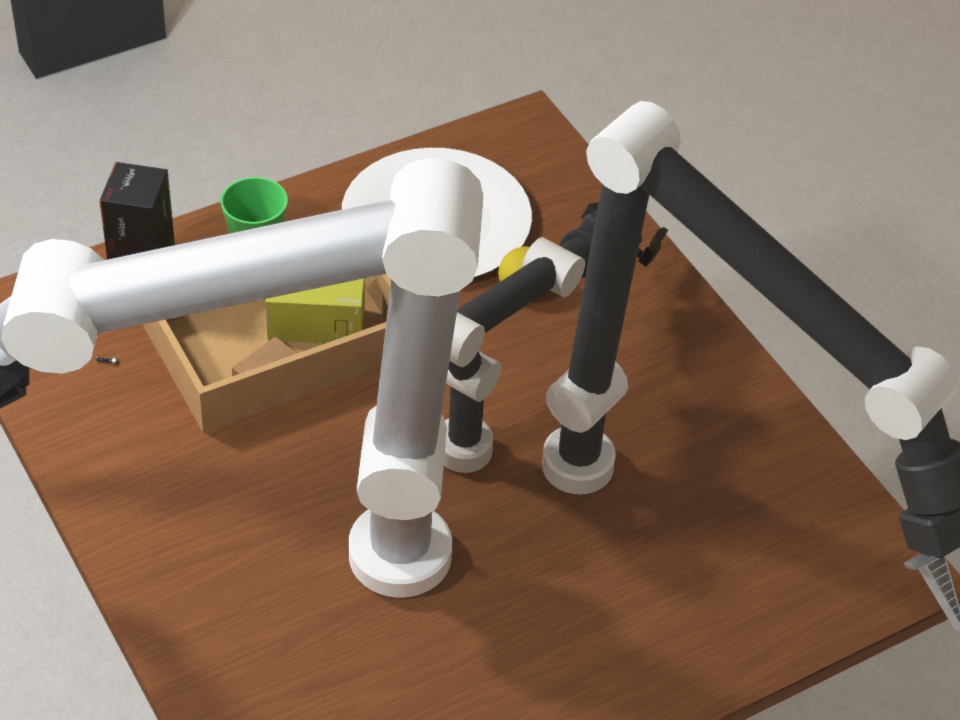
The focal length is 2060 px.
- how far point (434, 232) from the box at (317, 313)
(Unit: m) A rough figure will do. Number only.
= 0.7
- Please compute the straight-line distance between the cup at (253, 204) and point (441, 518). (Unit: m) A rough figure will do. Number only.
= 0.6
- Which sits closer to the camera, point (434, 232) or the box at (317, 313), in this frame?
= point (434, 232)
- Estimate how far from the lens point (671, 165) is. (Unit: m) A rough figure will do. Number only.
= 2.1
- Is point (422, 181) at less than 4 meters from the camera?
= Yes.
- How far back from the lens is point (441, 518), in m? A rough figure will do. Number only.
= 2.5
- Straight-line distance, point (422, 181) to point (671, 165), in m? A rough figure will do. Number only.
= 0.3
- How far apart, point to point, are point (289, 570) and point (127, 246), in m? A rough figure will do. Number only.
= 0.5
